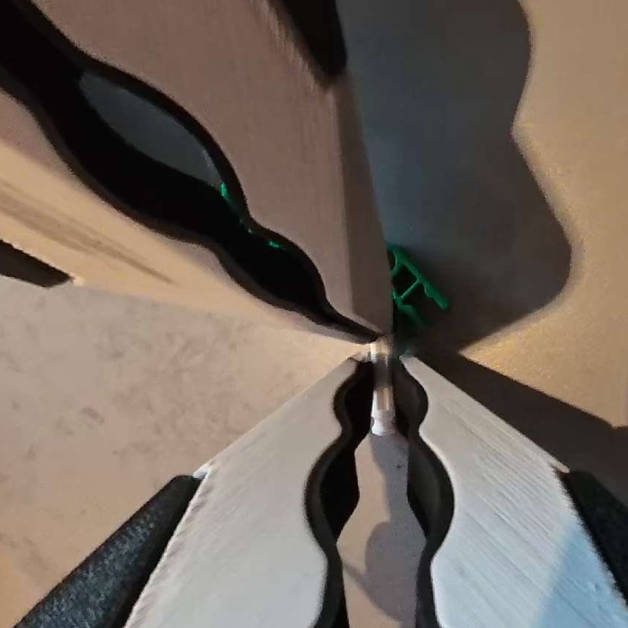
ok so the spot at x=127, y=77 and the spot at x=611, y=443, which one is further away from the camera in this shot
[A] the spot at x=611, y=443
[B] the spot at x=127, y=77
[A] the spot at x=611, y=443
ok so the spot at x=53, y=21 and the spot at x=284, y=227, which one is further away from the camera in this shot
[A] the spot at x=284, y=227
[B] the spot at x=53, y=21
[A] the spot at x=284, y=227
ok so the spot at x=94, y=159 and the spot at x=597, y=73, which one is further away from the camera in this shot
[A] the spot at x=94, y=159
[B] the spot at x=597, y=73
[B] the spot at x=597, y=73
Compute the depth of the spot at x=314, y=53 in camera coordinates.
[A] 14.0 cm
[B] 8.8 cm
[B] 8.8 cm
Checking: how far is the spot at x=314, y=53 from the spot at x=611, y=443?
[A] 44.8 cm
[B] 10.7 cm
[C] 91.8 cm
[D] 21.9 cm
[B] 10.7 cm
